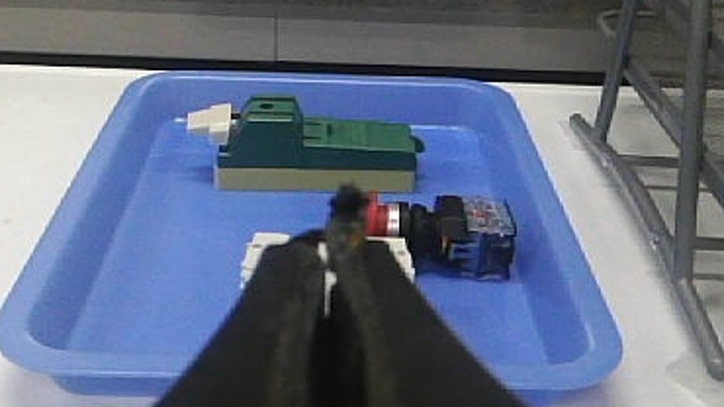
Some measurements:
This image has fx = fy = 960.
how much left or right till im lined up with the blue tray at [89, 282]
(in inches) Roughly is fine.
From here, 4 inches to the left.
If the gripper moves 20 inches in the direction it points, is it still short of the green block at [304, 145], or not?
No
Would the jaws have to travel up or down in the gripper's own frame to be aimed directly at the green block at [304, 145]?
It's down.
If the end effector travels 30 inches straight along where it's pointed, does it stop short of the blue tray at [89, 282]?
No
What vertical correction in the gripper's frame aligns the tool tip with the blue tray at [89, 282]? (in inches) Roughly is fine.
Move 7 inches down.
